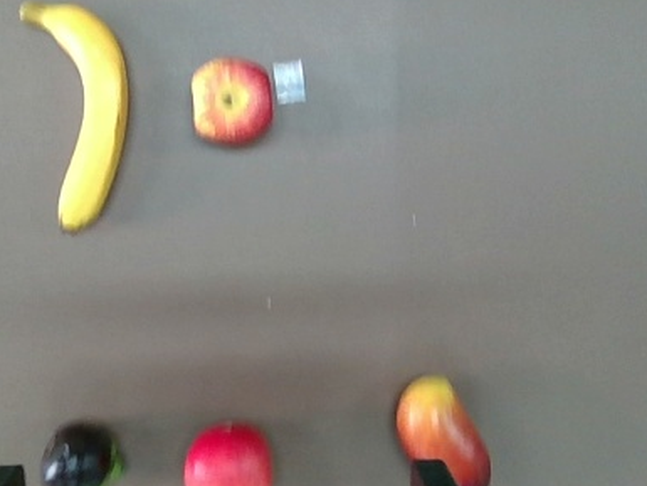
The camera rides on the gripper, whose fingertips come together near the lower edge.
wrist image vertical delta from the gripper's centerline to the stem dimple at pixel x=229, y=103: 13 centimeters up
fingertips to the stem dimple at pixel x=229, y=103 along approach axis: 35 centimeters
